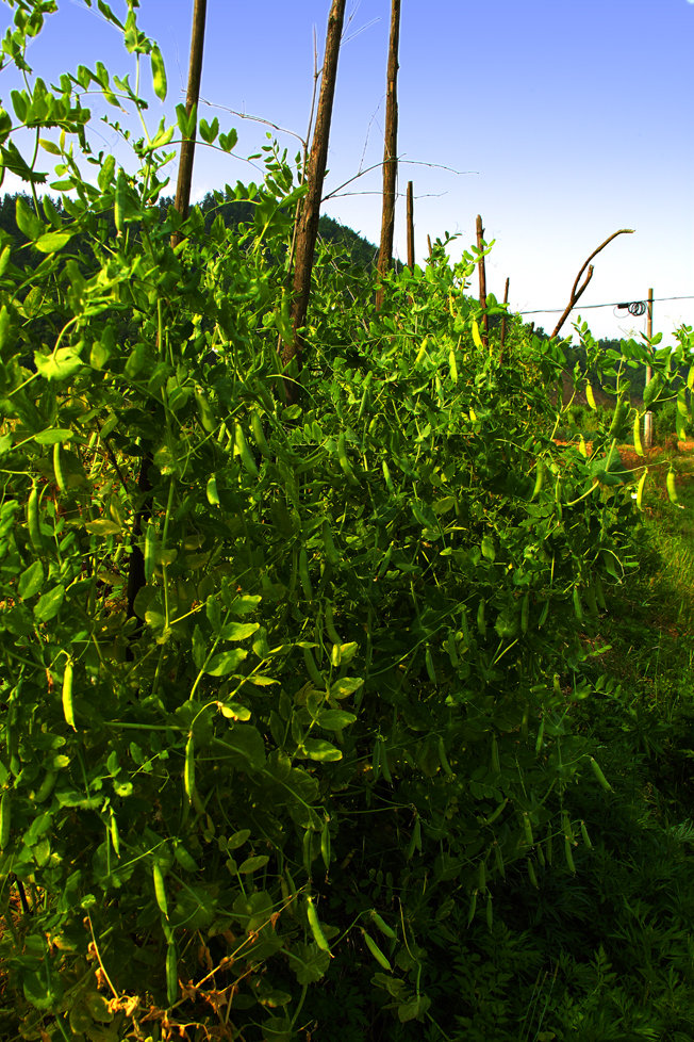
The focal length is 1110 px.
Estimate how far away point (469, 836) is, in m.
1.380
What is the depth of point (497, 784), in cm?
134.4
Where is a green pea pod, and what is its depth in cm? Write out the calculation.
Pixel: (34, 520)
Endpoints: (33, 483), (37, 553)
Size in pixels = √((37 − 33)² + (553 − 483)²) = 70 px
True size ≈ 7.5 cm
Depth = focal length × true size / size in pixels = 1110 × 7.5 / 70 = 118.9 cm
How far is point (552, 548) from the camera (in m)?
1.339
